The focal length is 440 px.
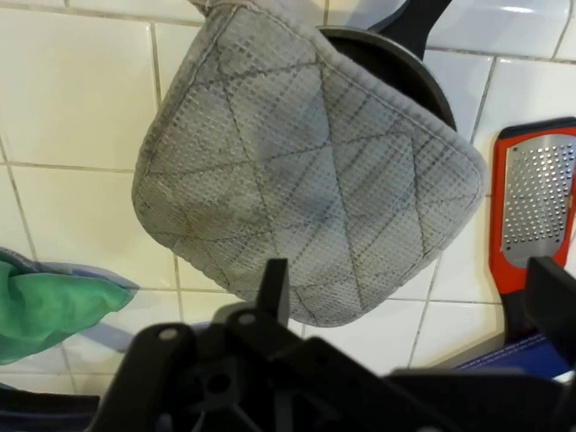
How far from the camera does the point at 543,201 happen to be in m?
0.33

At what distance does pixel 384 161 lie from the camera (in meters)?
0.24

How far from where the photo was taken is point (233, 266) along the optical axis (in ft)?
0.97

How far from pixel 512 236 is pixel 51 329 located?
38.3 centimetres

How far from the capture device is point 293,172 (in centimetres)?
25.3

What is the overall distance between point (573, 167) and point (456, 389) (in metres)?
0.30

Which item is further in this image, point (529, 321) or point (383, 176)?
point (529, 321)

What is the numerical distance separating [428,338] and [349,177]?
0.25m

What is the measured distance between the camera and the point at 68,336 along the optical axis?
39.7 centimetres

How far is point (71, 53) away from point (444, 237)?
0.884 ft

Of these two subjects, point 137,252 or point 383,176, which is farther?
point 137,252

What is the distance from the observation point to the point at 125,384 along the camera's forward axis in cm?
9.4

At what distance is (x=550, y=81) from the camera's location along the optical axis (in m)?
0.30

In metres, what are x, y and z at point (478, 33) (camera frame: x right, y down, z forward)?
(0.127, -0.121, 0.284)

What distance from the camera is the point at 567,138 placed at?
12.14 inches

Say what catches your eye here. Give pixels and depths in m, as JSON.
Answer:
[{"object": "pot", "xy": [398, 75], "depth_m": 0.260}, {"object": "towel", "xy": [312, 168], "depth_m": 0.251}, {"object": "handle", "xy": [417, 24], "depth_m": 0.255}]

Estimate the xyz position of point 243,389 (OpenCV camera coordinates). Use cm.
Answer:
(-1.1, 4.5, 11.4)

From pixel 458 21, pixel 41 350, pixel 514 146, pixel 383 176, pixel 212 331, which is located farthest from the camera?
pixel 41 350
